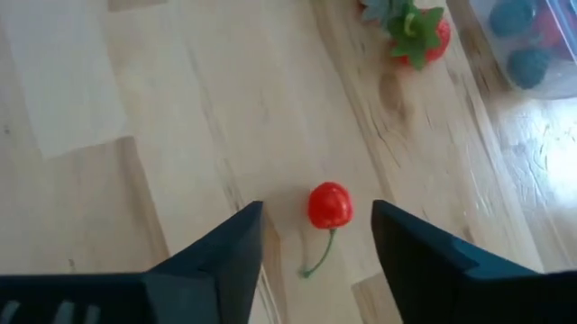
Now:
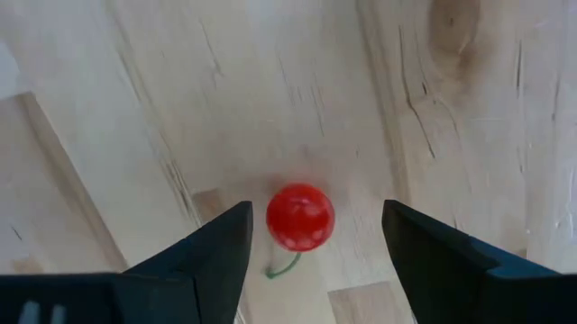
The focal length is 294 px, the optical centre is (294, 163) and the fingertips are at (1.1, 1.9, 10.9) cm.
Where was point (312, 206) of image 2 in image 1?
[340, 194]
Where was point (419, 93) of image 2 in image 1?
[383, 129]
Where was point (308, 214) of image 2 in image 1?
[339, 198]
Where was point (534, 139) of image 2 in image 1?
[447, 154]
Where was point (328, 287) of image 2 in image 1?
[351, 280]
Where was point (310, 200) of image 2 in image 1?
[338, 189]
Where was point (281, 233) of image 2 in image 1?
[320, 216]
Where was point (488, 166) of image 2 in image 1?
[430, 171]
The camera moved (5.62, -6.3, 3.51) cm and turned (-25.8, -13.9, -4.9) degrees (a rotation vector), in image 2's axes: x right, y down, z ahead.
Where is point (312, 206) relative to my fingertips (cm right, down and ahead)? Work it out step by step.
In image 1: (340, 194)
Lens distortion: small
Without the rotation = (340, 194) rotated by (25.8, 13.9, 4.9) degrees = (427, 62)
Parallax in y = 62 - 206 = -144 px
Pixels from centre = 62 - 163 = -101 px
Depth = (focal length * move down - pixels from centre * move ahead) / parallax = (294 * (-6.3) - (-101) * 3.51) / (-144) = (-1852.2 - (-354.51)) / (-144) = -1497.69 / (-144) = 10.4 cm
Right of the camera = (x - centre x) * depth / focal length = (312 - 294) * 10.4 / 294 = 0.6 cm
Down from the camera = (y - centre y) * depth / focal length = (206 - 163) * 10.4 / 294 = 1.5 cm
Offset = (right, down, depth) - fingertips = (0.6, 1.5, 10.4) - (1.1, 1.9, 10.9) = (-0.5, -0.4, -0.5) cm
Between the fingers? yes
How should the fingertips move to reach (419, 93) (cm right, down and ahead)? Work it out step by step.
In image 1: (383, 129)
Lens distortion: small
Without the rotation = (383, 129) rotated by (25.8, 13.9, 4.9) degrees = (507, -25)
Parallax in y = -25 - 93 = -118 px
Pixels from centre = -25 - 163 = -188 px
Depth = (focal length * move down - pixels from centre * move ahead) / parallax = (294 * (-6.3) - (-188) * 3.51) / (-118) = (-1852.2 - (-659.88)) / (-118) = -1192.32 / (-118) = 10.1 cm
Right of the camera = (x - centre x) * depth / focal length = (419 - 294) * 10.1 / 294 = 4.3 cm
Down from the camera = (y - centre y) * depth / focal length = (93 - 163) * 10.1 / 294 = -2.4 cm
Offset = (right, down, depth) - fingertips = (4.3, -2.4, 10.1) - (1.1, 1.9, 10.9) = (3.2, -4.3, -0.8) cm
Between the fingers? no
